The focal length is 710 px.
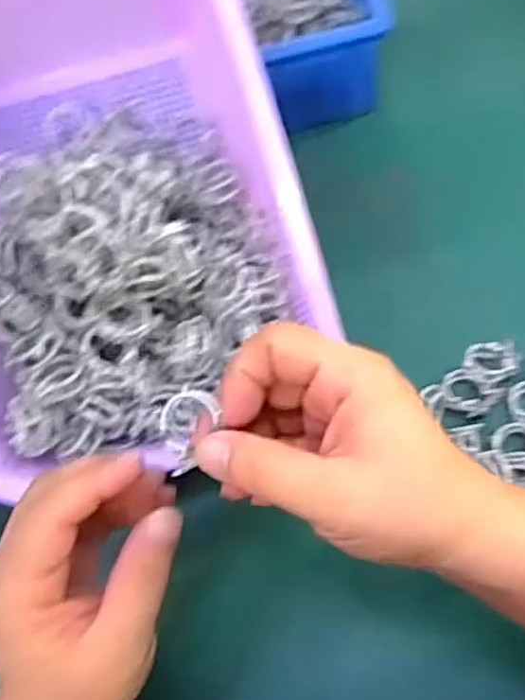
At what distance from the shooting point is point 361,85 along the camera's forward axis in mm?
482

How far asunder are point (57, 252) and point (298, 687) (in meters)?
0.24

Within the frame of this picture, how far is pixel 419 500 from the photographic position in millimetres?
239

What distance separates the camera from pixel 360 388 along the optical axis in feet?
0.80

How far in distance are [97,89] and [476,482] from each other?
33.6 cm

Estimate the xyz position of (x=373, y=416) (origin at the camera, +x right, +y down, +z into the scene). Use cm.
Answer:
(3.9, 2.4, 24.1)

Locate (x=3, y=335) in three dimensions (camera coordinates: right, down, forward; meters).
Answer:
(-0.132, -0.005, 0.392)

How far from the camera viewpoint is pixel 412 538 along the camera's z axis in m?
0.24

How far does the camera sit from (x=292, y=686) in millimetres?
330

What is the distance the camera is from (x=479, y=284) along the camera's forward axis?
0.46 meters

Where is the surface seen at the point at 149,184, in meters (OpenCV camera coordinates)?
(-0.053, -0.079, 0.370)

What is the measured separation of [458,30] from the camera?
0.54 m

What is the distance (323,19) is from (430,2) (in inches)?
5.31

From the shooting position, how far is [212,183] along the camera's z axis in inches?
15.55

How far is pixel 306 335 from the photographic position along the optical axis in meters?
0.25
